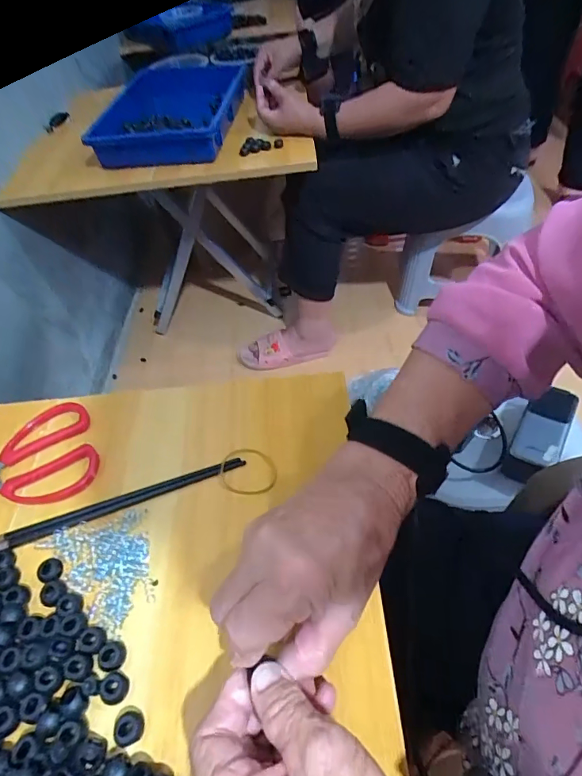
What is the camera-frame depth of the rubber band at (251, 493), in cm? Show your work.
Edge pixels: (219, 475), (277, 475)
Real size across the view ≈ 5.0 cm
Size in the image = 277 − 219 = 58 px
Focal length ≈ 440 px
Distance from the camera = focal length × real size / size in the image = 440 × 5.0 / 58 = 37.9 cm
